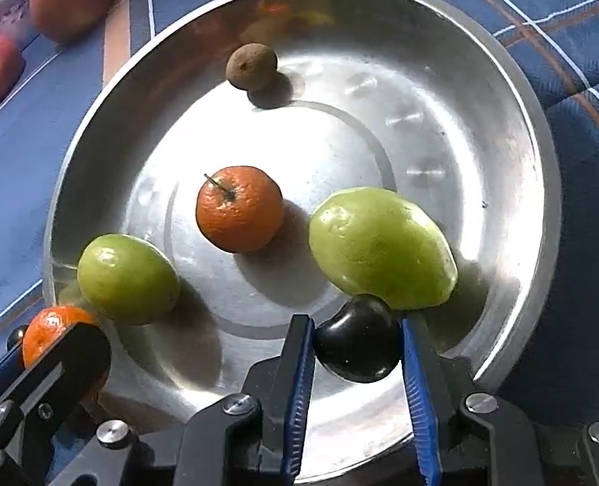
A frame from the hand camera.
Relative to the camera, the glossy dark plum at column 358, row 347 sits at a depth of 11cm.
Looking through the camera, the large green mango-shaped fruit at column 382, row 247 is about 13cm away.
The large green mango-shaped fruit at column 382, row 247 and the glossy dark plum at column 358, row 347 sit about 3cm from each other.
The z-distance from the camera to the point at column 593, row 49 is 15cm.
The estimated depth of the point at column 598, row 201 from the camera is 13cm.
